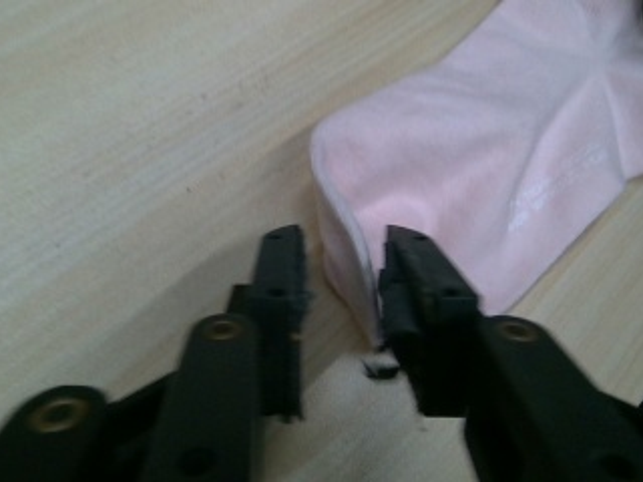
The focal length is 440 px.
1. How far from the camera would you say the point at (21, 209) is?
10.3 centimetres
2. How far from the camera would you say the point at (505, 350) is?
6.3 centimetres
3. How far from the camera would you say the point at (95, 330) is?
10.0 centimetres
